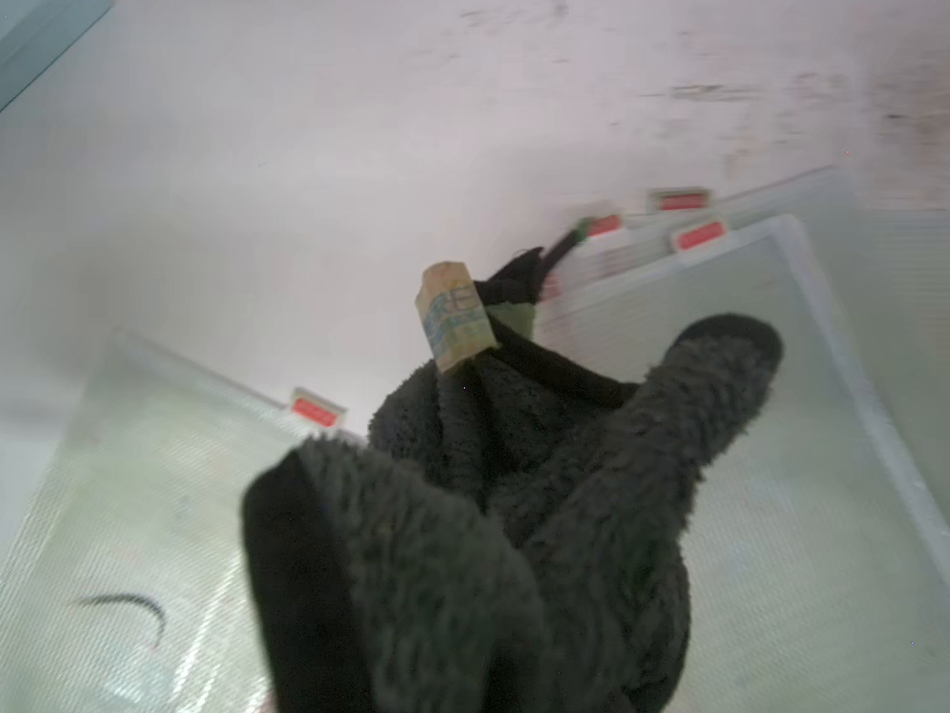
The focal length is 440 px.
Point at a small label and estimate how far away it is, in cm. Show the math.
Pixel: (307, 405)
Opposite edges: (291, 398), (342, 421)
Span in the image = sqrt((342 - 291)^2 + (421 - 398)^2) = 56 px
Real span ≈ 3.0 cm
Depth = focal length * real span / span in the image = 440 * 3.0 / 56 = 23.6 cm
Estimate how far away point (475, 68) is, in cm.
26.1
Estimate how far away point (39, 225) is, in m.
0.265
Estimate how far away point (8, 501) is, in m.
0.236
